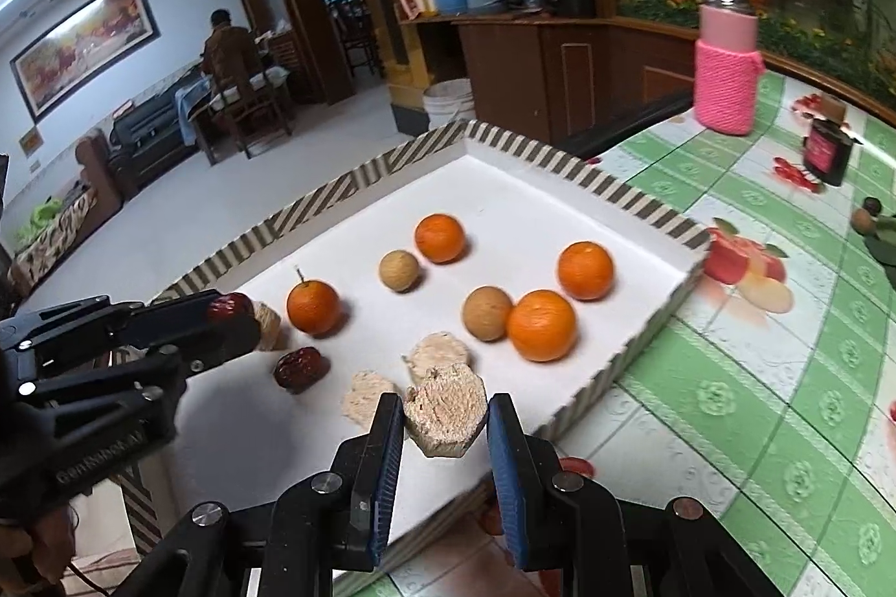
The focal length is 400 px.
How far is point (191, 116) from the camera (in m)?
2.592
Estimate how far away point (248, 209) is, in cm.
211.3
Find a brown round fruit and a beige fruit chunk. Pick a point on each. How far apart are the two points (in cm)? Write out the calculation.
Brown round fruit: pixel (486, 308), depth ≈ 19.3 cm
Beige fruit chunk: pixel (447, 410), depth ≈ 12.3 cm
Difference in the image plane ≈ 3.8 cm
Depth difference = 19.3 - 12.3 = 7.0 cm
Straight-line distance = √(difference in the image plane² + depth difference²) = √(3.8² + 7.0²) = 8.0 cm
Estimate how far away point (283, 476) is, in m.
0.172
